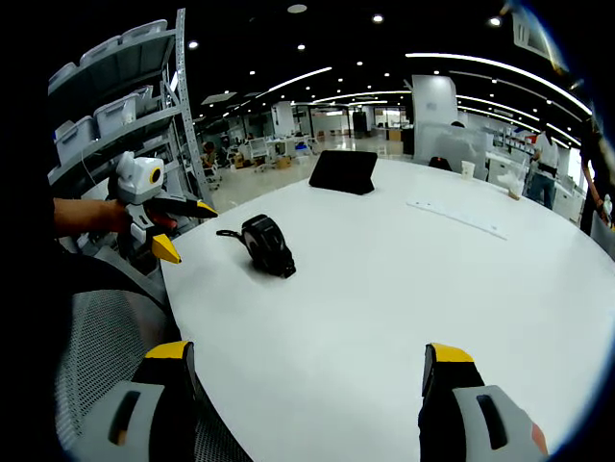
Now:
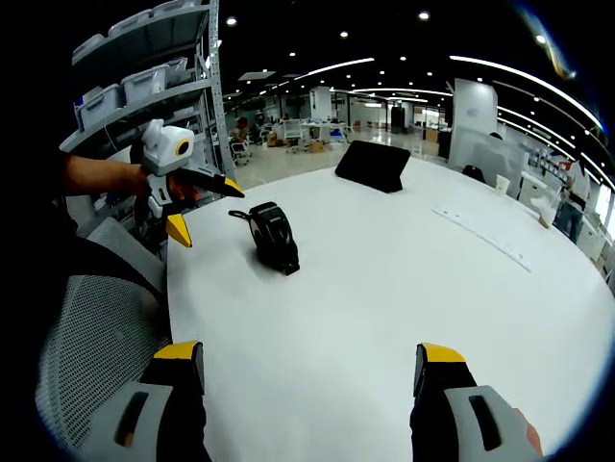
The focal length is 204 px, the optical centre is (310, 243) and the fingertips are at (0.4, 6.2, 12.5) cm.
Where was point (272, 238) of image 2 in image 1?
[268, 245]
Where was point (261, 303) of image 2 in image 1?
[262, 309]
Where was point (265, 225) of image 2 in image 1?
[260, 235]
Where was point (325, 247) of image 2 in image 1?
[315, 250]
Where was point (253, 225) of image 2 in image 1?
[247, 238]
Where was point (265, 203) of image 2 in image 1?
[256, 216]
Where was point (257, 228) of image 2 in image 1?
[252, 239]
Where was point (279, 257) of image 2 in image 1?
[275, 263]
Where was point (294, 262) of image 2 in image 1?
[291, 265]
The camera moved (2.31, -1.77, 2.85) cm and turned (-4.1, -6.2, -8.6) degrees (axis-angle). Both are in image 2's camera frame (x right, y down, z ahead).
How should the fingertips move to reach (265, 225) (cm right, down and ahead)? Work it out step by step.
In image 1: (260, 235)
Lens distortion: small
Corrected for the turn = (260, 235) rotated by (4.1, 6.2, 8.6) degrees = (285, 215)
Disparity in x = 285 - 265 = 20 px
Pixels from centre = 285 - 310 = -25 px
Depth = (focal length * move right - pixels from centre * move ahead) / disparity = (204 * 2.31 - (-25) * 2.85) / 20 = (471.24 - (-71.25)) / 20 = 542.49 / 20 = 27.1 cm
Right of the camera ~ -6.1 cm
Down from the camera ~ -2.5 cm
Offset = (right, down, depth) - fingertips = (-6.1, -2.5, 27.1) - (0.4, 6.2, 12.5) = (-6.5, -8.7, 14.6) cm
Between the fingers? no
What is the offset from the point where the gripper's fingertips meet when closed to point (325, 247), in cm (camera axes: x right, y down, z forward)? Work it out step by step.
In image 1: (315, 250)
Lens distortion: small
Corrected for the turn = (315, 250) rotated by (4.1, 6.2, 8.6) degrees = (337, 238)
Disparity in x = 337 - 325 = 12 px
Pixels from centre = 337 - 310 = 27 px
Depth = (focal length * move right - pixels from centre * move ahead) / disparity = (204 * 2.31 - 27 * 2.85) / 12 = (471.24 - 76.95) / 12 = 394.29 / 12 = 32.9 cm
Right of the camera = (x - centre x) * depth / focal length = (325 - 310) * 32.9 / 204 = 2.4 cm
Down from the camera = (y - centre y) * depth / focal length = (247 - 243) * 32.9 / 204 = 0.6 cm
Offset = (right, down, depth) - fingertips = (2.4, 0.6, 32.9) - (0.4, 6.2, 12.5) = (2.0, -5.6, 20.4) cm
Between the fingers? no
